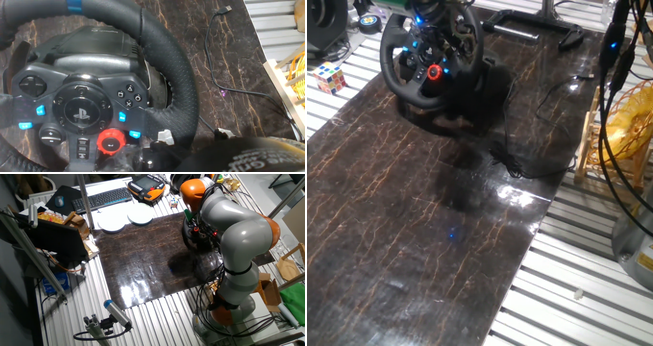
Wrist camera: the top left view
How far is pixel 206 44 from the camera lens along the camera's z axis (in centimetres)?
50.0

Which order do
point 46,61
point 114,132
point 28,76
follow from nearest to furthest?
point 28,76
point 114,132
point 46,61

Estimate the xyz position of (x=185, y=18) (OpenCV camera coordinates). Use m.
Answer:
(0.074, -0.167, 0.525)

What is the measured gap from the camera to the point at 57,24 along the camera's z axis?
1.616 feet

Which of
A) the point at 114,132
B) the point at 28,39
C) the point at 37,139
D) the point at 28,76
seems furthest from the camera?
the point at 28,39

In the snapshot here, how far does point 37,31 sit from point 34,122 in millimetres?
303

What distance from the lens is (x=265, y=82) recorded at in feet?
1.558

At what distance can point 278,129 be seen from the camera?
1.437 ft

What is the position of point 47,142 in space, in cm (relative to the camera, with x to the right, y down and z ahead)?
(-13.6, 7.0, 27.3)

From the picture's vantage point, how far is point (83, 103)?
0.249m

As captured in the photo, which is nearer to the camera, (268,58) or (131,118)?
(131,118)

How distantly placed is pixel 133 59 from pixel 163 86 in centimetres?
5.9

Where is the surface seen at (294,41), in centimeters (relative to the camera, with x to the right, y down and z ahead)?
(33.5, -11.1, 52.3)

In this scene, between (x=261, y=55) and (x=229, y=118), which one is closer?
(x=229, y=118)

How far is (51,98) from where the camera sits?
250 mm

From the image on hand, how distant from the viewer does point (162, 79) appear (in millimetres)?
286

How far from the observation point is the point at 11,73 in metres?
0.262

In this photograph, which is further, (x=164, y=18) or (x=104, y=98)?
(x=164, y=18)

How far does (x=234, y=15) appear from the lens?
0.539 metres

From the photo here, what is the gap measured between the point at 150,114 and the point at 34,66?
0.140 meters

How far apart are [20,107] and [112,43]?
15.1cm

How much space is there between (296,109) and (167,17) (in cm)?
34.2

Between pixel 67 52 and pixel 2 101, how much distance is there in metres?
0.103
